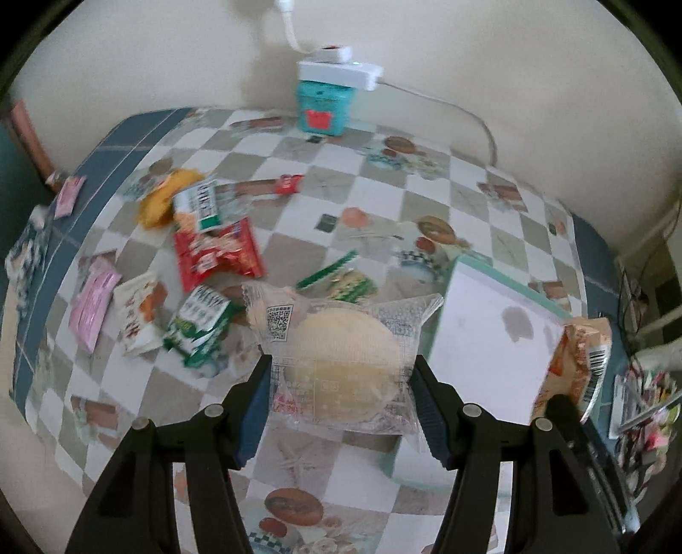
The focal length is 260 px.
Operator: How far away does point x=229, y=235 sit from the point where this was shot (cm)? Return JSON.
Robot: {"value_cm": 24.6}
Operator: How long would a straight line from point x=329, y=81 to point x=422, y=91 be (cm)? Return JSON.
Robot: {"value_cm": 14.9}
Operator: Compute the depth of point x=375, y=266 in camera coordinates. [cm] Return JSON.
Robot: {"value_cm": 27.3}
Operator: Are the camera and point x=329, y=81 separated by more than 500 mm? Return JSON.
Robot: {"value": false}
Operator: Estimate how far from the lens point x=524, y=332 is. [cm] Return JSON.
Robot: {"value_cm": 25.6}
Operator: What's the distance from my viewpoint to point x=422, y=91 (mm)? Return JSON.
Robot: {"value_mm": 307}
